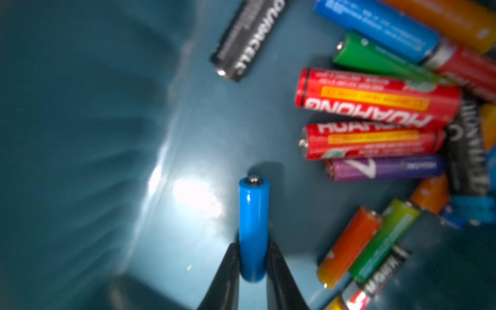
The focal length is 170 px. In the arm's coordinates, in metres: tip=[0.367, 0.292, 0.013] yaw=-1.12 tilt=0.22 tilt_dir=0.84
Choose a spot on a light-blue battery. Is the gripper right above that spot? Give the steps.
Light-blue battery: pixel (253, 215)
Going straight down, the gripper lands at: (248, 253)
Gap right in the image ≈ 0.003 m
Gap up in the image ≈ 0.030 m
Image right, in the arm's axes = (cos(yaw), sin(yaw)) = (cos(-1.12), sin(-1.12)) = (0.436, -0.900)
Image up, in the arm's axes = (-sin(yaw), cos(yaw)) = (0.900, 0.436)
Move = gap right × image right + gap up × image up = 0.003 × (0.436, -0.900) + 0.030 × (0.900, 0.436) = (0.028, 0.010) m
Target = tip + move = (0.367, 0.292) + (0.028, 0.010) = (0.395, 0.302) m
Length of the move = √(0.028² + 0.010²) = 0.030 m
Lined up (within 0.02 m)? 0.030 ≥ 0.02, so no
